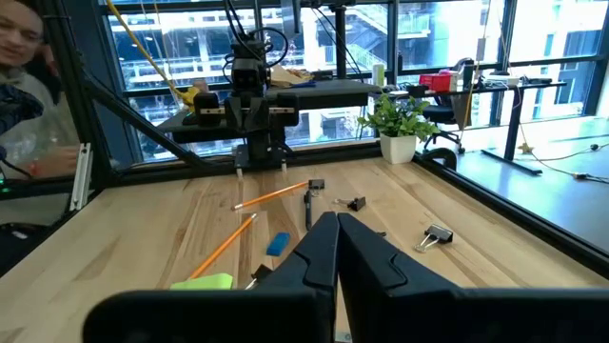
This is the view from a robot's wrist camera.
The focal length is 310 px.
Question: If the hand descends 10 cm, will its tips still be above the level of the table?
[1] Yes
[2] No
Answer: [1]

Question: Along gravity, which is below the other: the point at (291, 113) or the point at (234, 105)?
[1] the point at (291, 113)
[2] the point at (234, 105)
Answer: [1]

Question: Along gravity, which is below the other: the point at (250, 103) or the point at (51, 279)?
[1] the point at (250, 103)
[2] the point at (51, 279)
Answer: [2]

